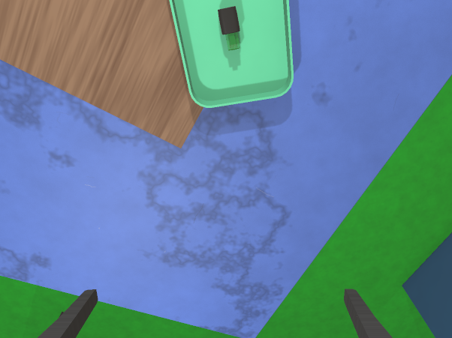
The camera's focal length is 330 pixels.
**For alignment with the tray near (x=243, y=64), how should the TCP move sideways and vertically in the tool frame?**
Right 0.7 centimeters, up 8.2 centimeters

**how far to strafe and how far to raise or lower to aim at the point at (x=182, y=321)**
Left 8.7 centimeters, down 29.8 centimeters

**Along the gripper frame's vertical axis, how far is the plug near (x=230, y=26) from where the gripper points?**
Up 11.5 centimeters

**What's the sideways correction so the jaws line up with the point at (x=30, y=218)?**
Left 25.8 centimeters

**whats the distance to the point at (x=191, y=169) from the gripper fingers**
About 28.1 centimeters

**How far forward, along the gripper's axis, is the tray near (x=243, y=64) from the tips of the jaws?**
About 25.2 centimeters

